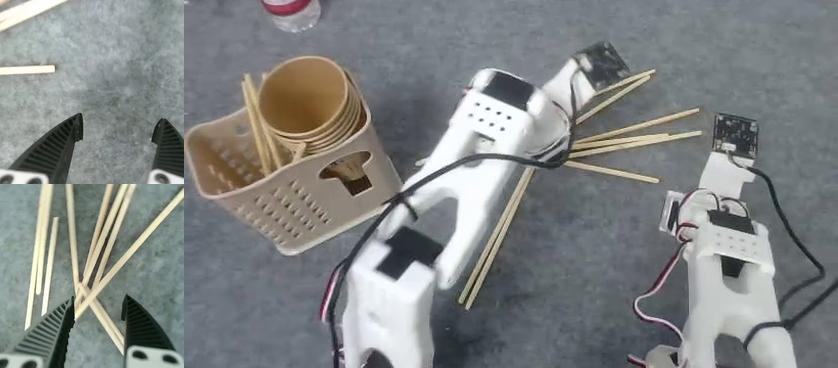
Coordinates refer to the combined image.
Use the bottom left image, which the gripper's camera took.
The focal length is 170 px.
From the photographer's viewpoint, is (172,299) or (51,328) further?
(172,299)

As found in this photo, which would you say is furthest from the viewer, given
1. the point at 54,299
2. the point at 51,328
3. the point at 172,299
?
the point at 54,299

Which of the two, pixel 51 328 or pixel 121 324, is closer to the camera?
pixel 51 328

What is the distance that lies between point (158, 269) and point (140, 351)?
4.24 inches

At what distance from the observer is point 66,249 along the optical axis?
0.182m

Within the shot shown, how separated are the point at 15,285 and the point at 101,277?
10.0 cm

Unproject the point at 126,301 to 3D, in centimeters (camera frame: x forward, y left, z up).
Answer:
(12.1, -2.4, -1.8)

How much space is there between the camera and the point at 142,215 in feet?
0.543

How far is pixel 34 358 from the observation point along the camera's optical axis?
0.237 feet

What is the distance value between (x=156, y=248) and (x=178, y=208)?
0.041 m

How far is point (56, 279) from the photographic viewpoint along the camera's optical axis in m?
0.187

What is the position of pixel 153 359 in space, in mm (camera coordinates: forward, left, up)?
(72, -25, -34)

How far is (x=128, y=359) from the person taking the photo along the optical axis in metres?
0.071

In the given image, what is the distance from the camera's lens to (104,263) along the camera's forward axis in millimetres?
175

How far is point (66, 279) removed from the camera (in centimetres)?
18.5

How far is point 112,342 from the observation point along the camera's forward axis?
181 millimetres

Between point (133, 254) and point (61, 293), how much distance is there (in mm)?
85
